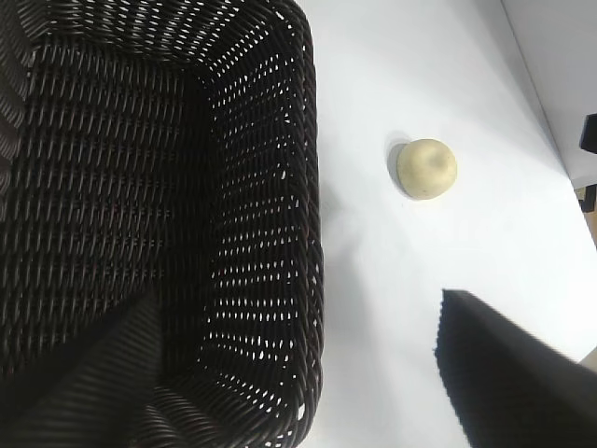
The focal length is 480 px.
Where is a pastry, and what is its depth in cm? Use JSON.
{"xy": [428, 168], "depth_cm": 61.2}
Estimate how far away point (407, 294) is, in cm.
55.9
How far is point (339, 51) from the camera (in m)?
0.619
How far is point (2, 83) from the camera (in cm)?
32.5
